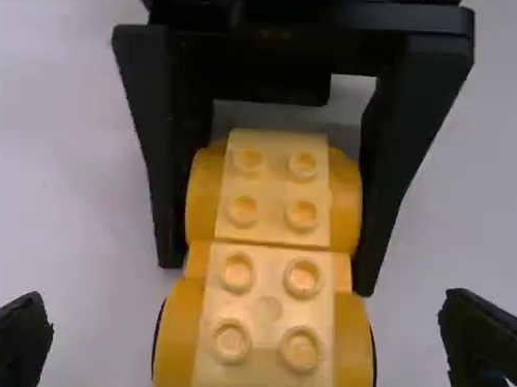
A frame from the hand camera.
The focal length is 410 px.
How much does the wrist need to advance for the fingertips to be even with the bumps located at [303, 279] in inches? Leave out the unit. 0.6
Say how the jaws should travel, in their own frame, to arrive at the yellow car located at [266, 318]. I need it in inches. right by 0.2, down by 0.3, forward by 0.2
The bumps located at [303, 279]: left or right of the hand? right
